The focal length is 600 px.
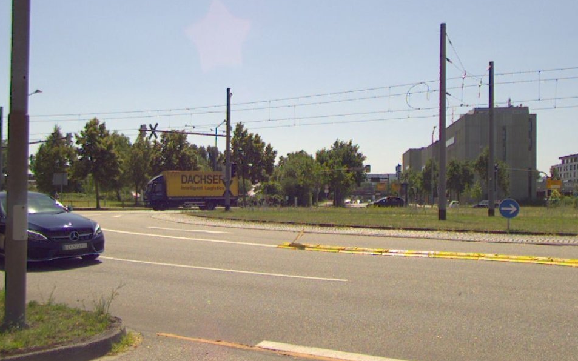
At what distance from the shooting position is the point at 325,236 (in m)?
16.4

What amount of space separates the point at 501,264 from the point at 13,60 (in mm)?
8899

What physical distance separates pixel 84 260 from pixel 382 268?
5.58m

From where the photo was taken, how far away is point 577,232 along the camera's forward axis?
56.6 feet

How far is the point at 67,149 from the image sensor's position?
66811 millimetres

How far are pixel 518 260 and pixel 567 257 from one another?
122 centimetres

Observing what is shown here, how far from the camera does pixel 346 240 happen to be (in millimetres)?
15239

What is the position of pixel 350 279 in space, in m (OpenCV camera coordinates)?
(0.93, 1.47, 9.33)

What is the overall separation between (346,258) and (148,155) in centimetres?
5874

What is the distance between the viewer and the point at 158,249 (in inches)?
515

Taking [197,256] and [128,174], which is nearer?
[197,256]

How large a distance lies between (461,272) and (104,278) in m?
5.87

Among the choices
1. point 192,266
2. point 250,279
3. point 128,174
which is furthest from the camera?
point 128,174

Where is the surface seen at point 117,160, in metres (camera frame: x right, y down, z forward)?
(-18.24, -2.10, 62.27)

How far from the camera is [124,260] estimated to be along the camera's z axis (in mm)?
11204

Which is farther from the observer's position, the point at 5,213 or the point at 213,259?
the point at 213,259

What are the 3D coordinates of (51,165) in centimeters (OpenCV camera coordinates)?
(-2672, -164, 6495)

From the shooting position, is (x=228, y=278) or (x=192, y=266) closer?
(x=228, y=278)

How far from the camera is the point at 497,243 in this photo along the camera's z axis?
14.8 m

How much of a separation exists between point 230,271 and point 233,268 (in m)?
0.20

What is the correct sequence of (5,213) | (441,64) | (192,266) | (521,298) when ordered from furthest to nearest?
(441,64) → (192,266) → (521,298) → (5,213)

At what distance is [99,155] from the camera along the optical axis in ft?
198

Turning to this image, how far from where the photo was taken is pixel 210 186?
190 feet
